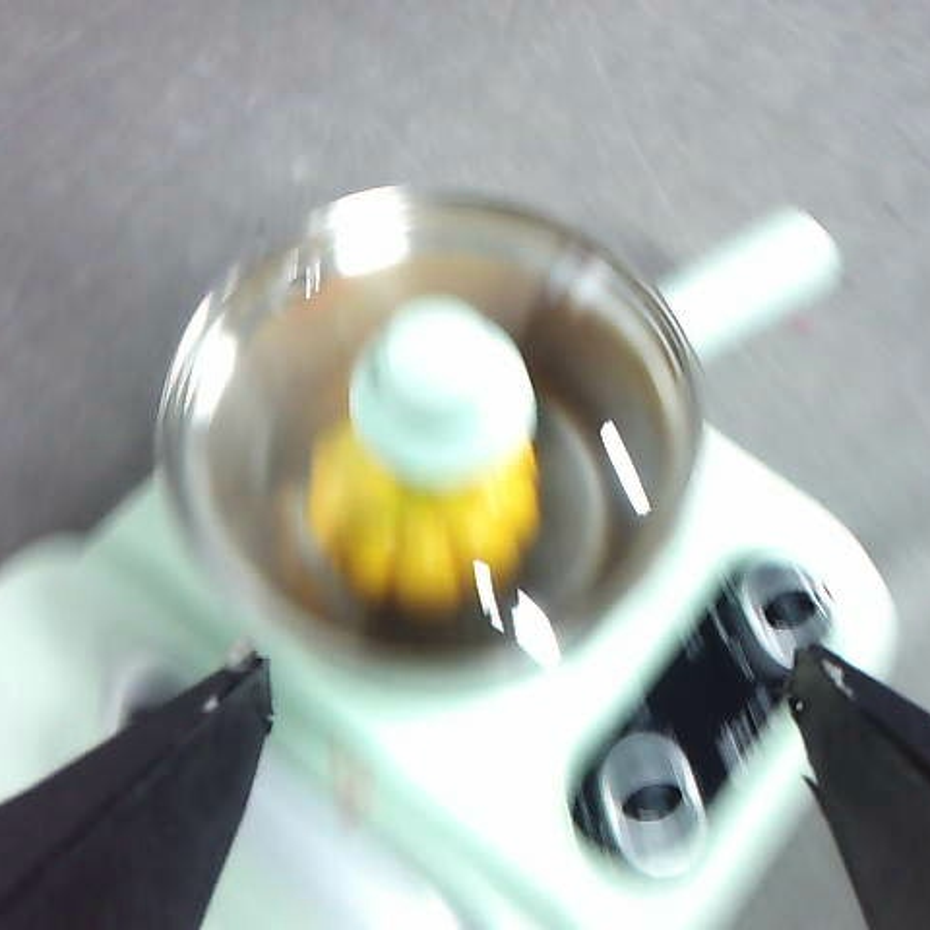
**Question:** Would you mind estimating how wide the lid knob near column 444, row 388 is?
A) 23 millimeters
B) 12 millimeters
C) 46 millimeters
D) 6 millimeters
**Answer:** C)

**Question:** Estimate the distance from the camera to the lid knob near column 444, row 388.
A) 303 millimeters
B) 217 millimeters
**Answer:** B)

